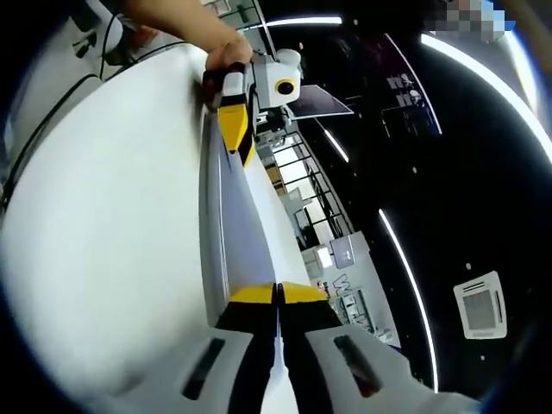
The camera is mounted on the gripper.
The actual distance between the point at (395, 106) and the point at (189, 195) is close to 0.817 m.
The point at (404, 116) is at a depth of 0.557 m.
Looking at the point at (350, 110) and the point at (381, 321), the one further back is the point at (381, 321).
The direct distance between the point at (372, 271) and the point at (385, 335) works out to 2.073 m.
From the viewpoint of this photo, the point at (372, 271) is 4.624 m away.
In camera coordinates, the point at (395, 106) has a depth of 0.558 m.
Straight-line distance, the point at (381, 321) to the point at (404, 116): 5.425 m.
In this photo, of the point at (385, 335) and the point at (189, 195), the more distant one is the point at (385, 335).
